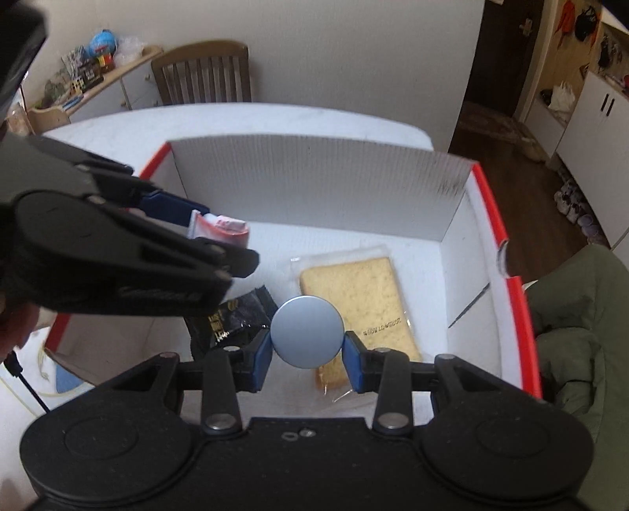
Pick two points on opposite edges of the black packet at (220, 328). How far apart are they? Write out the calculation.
Physical span ≈ 7.4 cm
Endpoints: (190, 341), (277, 306)
Apparent span = √((277 − 190)² + (341 − 306)²) = 94 px
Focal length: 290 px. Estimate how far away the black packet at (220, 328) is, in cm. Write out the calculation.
Depth = focal length × physical span / apparent span = 290 × 7.4 / 94 = 22.8 cm
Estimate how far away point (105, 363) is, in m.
0.17
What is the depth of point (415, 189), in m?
0.24
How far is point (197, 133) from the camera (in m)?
0.43
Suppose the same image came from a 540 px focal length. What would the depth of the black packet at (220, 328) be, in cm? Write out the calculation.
Depth = focal length × physical span / apparent span = 540 × 7.4 / 94 = 42.5 cm
